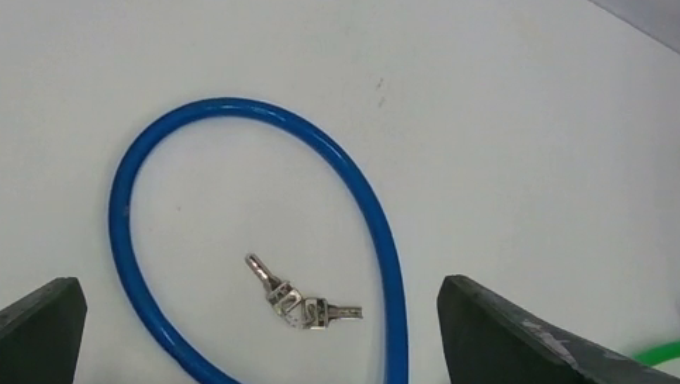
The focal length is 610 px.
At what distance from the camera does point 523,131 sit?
1.687ft

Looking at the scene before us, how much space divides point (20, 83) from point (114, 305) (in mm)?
145

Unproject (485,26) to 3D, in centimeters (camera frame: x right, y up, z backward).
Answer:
(12.4, 14.4, -55.3)

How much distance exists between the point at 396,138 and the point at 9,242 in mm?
268

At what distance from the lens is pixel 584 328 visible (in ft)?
1.474

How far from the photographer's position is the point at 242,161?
1.263 feet

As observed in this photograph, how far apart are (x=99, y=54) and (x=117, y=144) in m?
0.065

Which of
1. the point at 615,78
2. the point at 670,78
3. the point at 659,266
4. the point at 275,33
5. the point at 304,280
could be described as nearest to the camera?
the point at 304,280

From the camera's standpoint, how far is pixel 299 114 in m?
0.421

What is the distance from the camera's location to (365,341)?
1.208ft

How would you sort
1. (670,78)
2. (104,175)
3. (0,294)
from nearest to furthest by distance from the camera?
(0,294), (104,175), (670,78)

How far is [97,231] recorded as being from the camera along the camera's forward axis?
0.324m

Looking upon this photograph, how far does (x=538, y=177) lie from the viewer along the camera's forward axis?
0.497m

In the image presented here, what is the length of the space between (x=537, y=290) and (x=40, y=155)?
341 millimetres

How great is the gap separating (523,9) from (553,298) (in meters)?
0.283

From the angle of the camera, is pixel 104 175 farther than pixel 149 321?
Yes

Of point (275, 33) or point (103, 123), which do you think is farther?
point (275, 33)

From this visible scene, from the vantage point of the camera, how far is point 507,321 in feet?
0.379

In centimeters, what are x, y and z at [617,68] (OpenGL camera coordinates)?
(26.0, 11.7, -61.2)

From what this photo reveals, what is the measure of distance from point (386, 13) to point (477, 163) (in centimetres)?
14.4

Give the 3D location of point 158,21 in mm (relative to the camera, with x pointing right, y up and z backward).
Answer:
(-123, 115, -403)

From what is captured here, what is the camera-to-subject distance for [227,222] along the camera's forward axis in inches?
14.24
